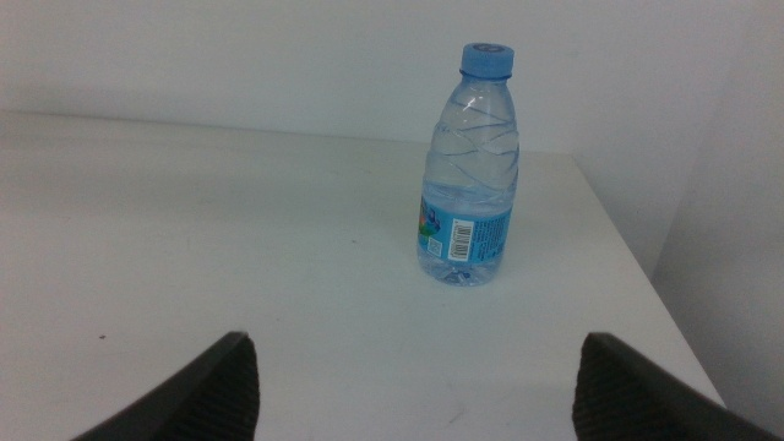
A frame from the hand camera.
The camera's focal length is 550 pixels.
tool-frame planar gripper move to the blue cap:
right by 52 millimetres / up by 46 millimetres
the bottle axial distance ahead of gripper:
258 millimetres
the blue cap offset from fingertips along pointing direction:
260 millimetres
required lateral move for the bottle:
right
